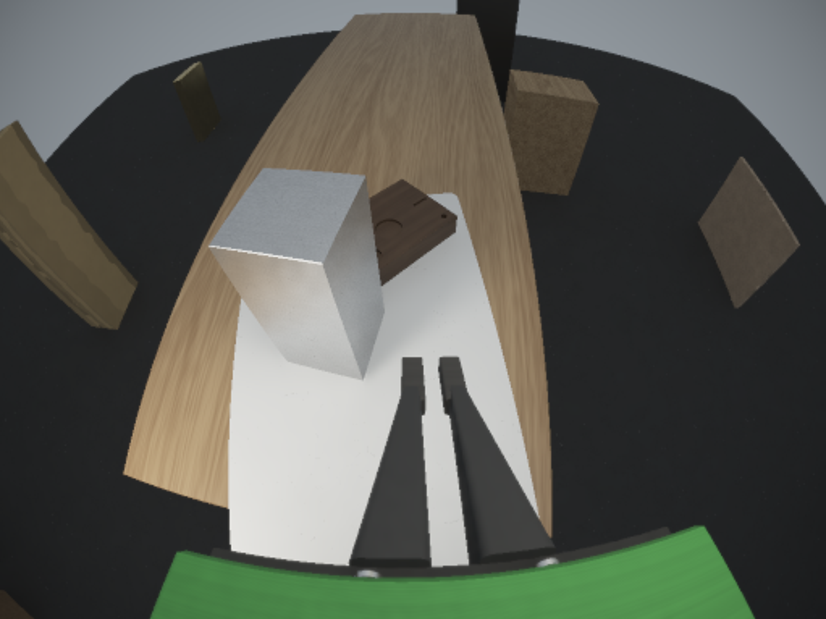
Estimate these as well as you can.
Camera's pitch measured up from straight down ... 32 degrees
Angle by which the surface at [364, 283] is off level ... 90 degrees
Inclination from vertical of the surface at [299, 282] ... 0 degrees
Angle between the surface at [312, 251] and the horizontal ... 0 degrees
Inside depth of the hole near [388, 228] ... 5 mm
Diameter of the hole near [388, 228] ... 40 mm
